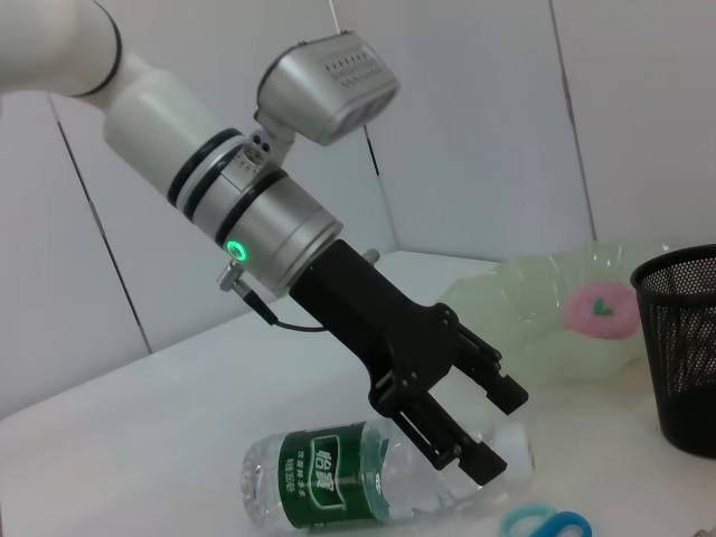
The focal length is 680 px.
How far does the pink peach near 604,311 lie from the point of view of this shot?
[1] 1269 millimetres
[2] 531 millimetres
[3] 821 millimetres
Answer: 2
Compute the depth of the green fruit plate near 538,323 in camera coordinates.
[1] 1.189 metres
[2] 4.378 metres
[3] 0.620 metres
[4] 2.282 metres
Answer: 3
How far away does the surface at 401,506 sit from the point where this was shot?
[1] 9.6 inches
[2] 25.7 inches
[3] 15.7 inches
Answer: 3
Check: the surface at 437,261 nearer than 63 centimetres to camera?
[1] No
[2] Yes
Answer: 1
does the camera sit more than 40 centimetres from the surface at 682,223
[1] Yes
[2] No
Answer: 1
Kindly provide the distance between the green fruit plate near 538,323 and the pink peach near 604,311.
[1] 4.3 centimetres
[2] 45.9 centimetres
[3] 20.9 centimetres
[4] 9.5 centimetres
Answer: 4
